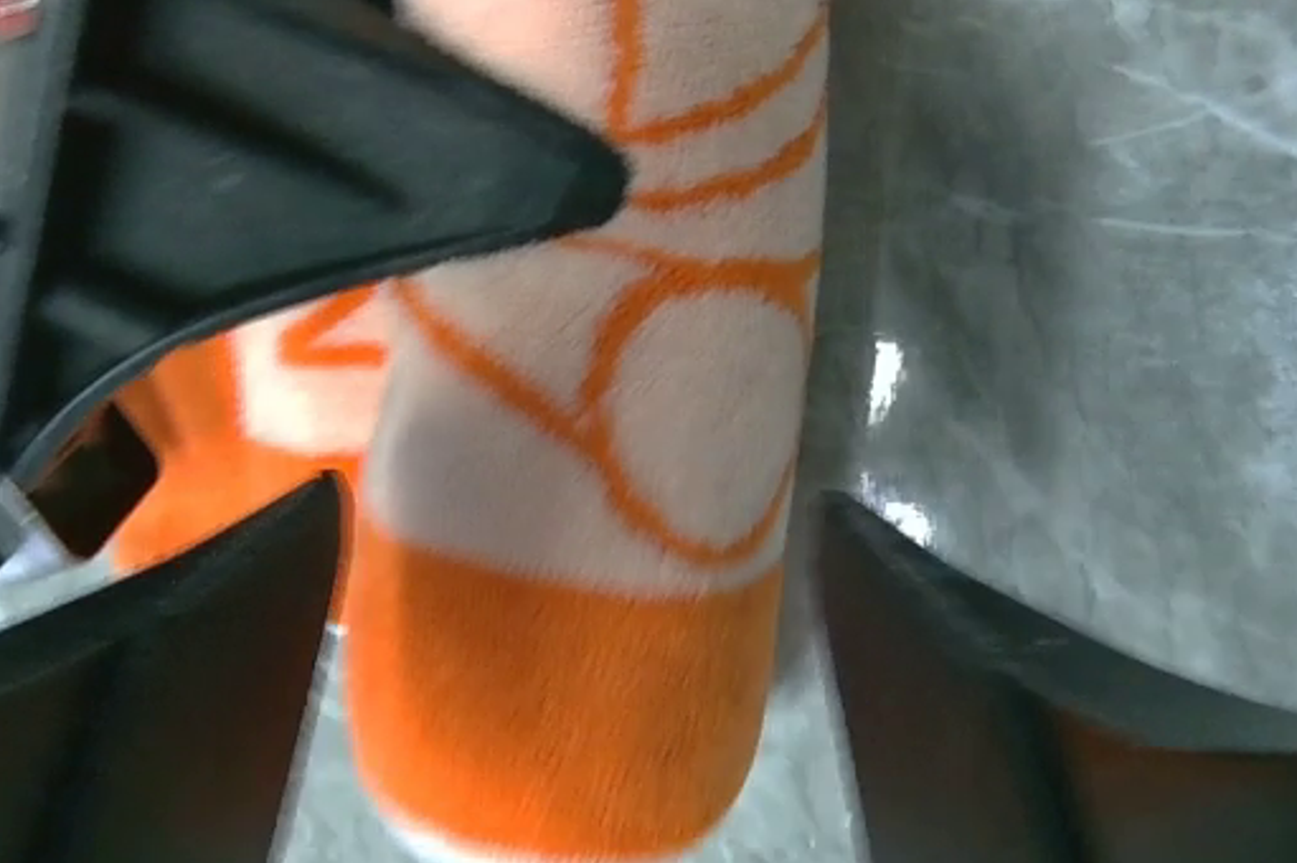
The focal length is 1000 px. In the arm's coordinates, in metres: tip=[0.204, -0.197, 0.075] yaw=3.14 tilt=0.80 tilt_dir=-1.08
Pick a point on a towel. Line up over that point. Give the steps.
Towel: pixel (562, 420)
Where the gripper would land: (586, 500)
Error right in the picture ≈ -0.004 m
Error up in the picture ≈ 0.012 m
Picture right, in the arm's axes = (cos(yaw), sin(yaw)) = (cos(3.14), sin(3.14)) = (-1.000, 0.002)
Picture up, in the arm's axes = (-sin(yaw), cos(yaw)) = (-0.002, -1.000)
Move = error right · picture right + error up · picture up = -0.004 · (-1.000, 0.002) + 0.012 · (-0.002, -1.000) = (0.004, -0.012) m
Goal = tip + move = (0.204, -0.197) + (0.004, -0.012) = (0.208, -0.209) m
Distance to move = √(0.004² + (-0.012)²) = 0.013 m
Lined up before the move (within 0.02 m)? 0.013 < 0.02, so yes
